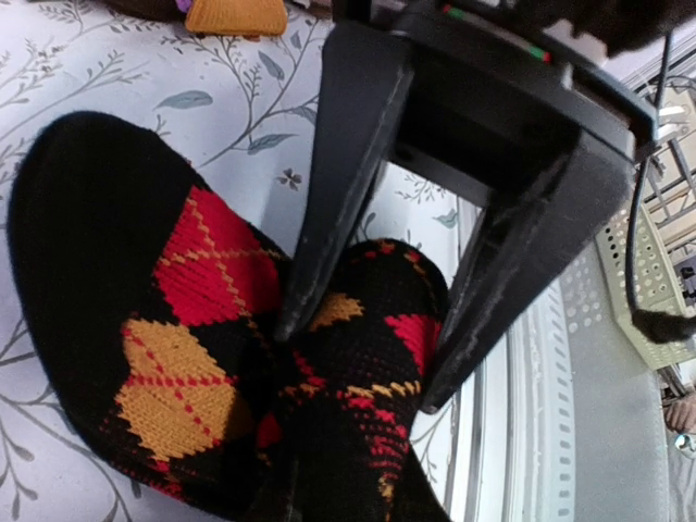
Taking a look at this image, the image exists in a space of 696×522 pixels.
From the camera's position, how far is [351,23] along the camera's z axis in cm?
7.3

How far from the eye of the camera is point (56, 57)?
0.101m

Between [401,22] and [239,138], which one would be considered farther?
[239,138]

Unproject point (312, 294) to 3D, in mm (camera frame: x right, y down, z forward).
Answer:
(-7, 9, 84)

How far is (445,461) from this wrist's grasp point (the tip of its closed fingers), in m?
0.065

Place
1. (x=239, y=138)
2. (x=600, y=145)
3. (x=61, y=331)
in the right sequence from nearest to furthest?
(x=61, y=331) < (x=600, y=145) < (x=239, y=138)

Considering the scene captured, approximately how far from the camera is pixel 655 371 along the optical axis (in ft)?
1.451

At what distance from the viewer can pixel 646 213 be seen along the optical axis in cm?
36.5

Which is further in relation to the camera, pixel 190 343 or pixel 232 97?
pixel 232 97

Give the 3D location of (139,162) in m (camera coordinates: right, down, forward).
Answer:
(-0.046, -0.021, 0.073)

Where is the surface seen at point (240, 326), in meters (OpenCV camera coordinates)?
(-0.026, 0.018, 0.091)

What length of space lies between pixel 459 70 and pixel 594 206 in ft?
0.146

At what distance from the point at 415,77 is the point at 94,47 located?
0.132 m

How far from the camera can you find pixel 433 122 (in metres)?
0.111

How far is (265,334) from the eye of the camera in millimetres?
96

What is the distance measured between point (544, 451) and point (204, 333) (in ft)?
0.644

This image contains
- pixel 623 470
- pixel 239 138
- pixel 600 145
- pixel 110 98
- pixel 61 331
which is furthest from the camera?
pixel 623 470

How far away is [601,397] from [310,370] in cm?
30.2

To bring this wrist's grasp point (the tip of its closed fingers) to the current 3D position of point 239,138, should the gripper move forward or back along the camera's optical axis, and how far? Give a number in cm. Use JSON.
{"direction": "forward", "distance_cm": 4.7}

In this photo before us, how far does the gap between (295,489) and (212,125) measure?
0.422 feet

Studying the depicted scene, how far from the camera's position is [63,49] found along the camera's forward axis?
0.342 ft

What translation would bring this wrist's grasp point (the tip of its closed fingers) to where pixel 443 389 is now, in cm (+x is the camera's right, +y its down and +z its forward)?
(2.4, -1.9, -0.9)

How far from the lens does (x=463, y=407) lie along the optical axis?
0.496 ft

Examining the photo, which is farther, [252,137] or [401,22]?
[252,137]

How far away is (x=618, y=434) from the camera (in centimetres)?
25.0

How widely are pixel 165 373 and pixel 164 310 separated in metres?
0.015

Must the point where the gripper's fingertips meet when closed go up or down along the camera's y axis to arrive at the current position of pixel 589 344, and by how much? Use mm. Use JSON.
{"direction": "down", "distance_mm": 25}
